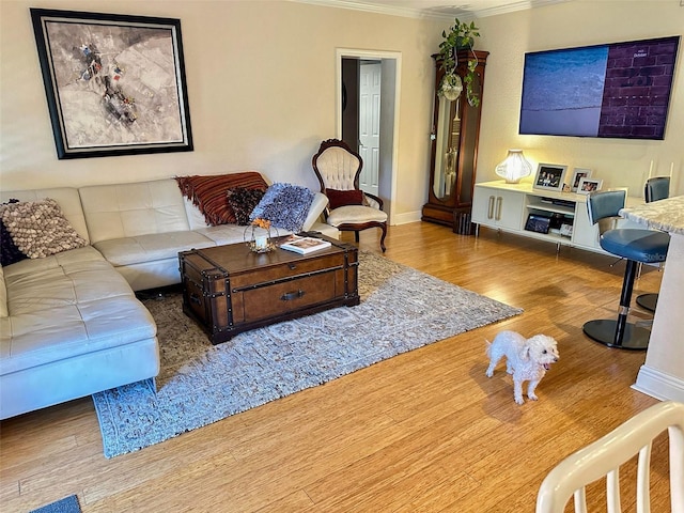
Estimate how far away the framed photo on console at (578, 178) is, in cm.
459.4
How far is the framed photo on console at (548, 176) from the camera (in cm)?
475.4
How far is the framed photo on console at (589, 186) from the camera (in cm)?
446.5
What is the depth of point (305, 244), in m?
3.227
